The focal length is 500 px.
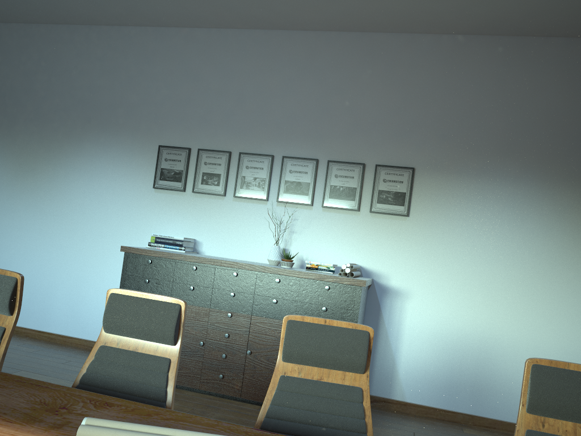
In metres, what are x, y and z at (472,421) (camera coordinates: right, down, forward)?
(1.70, 1.68, 4.69)

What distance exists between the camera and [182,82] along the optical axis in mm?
5583

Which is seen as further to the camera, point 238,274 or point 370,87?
point 370,87

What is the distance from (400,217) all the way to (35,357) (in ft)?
12.8

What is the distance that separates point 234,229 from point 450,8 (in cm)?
294

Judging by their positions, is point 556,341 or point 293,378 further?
point 556,341

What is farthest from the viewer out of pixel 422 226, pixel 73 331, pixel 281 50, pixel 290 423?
pixel 73 331

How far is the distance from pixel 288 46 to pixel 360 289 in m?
2.75

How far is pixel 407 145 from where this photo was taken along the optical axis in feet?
16.3

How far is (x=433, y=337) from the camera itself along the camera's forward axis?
484 centimetres

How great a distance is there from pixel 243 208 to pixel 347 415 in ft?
11.5

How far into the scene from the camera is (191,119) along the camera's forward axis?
5.54 m

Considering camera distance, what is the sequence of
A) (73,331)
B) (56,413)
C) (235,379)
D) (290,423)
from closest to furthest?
(56,413), (290,423), (235,379), (73,331)

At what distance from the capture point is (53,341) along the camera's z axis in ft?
18.9

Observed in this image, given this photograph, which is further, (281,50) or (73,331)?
(73,331)

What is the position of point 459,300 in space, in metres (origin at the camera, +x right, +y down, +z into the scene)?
(1.61, 0.56, 4.80)

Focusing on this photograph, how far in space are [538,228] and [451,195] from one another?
83cm

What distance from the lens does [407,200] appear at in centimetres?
493

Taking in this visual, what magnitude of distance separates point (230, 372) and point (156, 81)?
333cm

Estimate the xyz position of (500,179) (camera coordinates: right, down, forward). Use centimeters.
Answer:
(199, -59, 477)

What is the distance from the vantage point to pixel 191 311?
182 inches

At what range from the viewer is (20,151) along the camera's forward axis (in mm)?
6035

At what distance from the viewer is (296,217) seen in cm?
521
